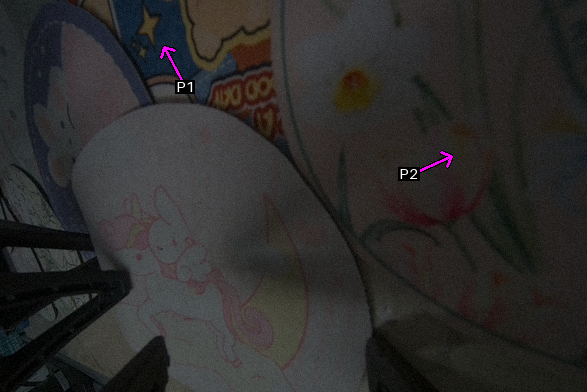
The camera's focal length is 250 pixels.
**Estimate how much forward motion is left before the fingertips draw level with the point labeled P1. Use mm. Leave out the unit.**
63

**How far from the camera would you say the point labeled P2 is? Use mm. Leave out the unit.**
66

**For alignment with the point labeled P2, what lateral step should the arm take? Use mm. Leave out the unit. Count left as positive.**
-49

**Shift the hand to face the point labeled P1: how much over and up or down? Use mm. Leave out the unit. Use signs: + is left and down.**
(46, -101)

